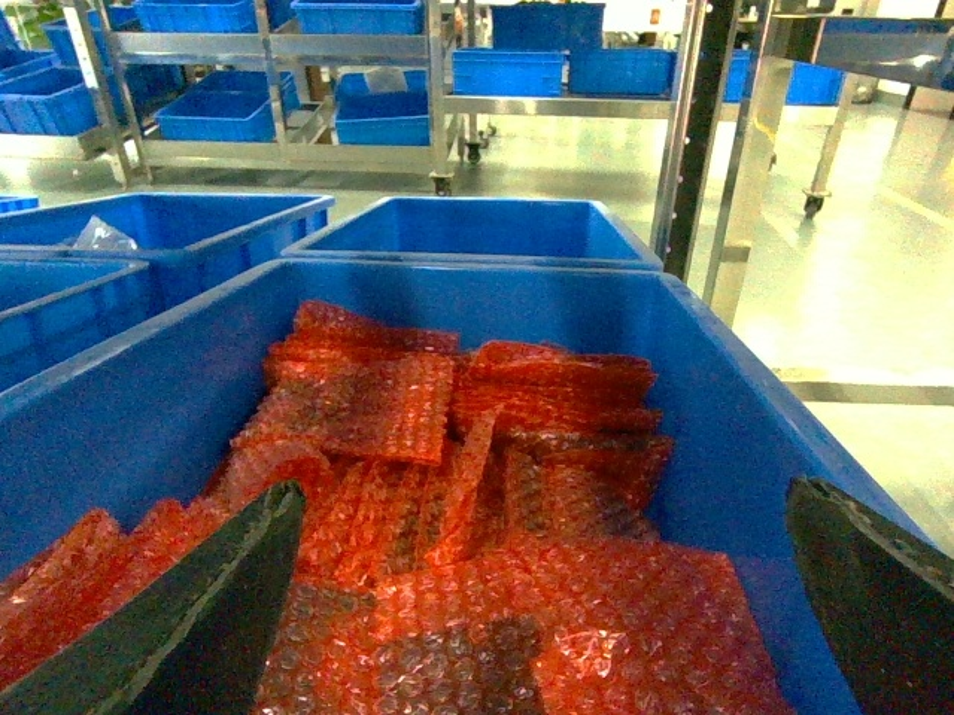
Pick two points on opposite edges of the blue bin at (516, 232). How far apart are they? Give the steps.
Physical size ≈ 34.0 cm
Edge pixels: (332, 226), (635, 236)
Size in the image = √((635 - 332)² + (236 - 226)²) = 303 px
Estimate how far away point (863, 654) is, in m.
0.083
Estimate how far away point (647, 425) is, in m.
0.422
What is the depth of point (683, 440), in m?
0.380
